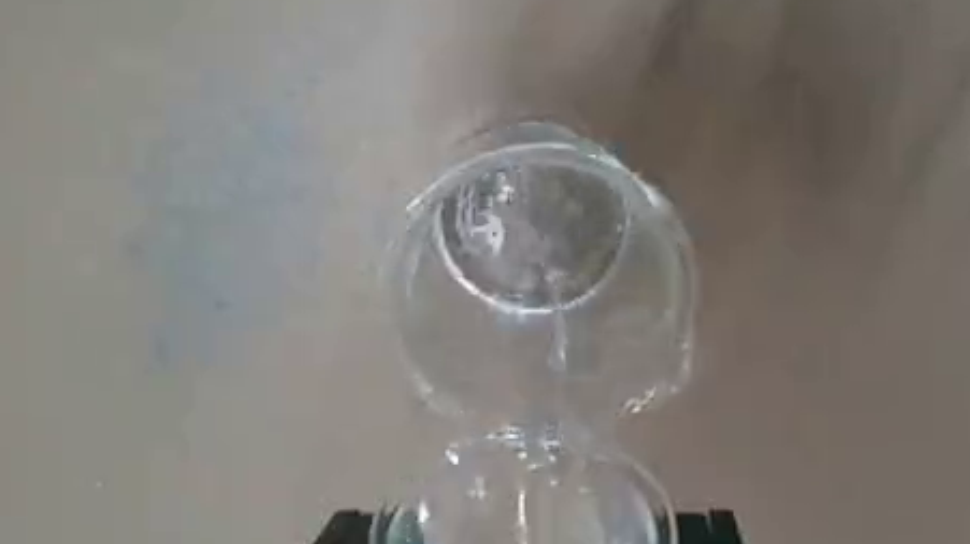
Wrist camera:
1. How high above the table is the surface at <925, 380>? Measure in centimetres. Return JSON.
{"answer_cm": 0.0}
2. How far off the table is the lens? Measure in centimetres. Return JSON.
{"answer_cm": 29.2}
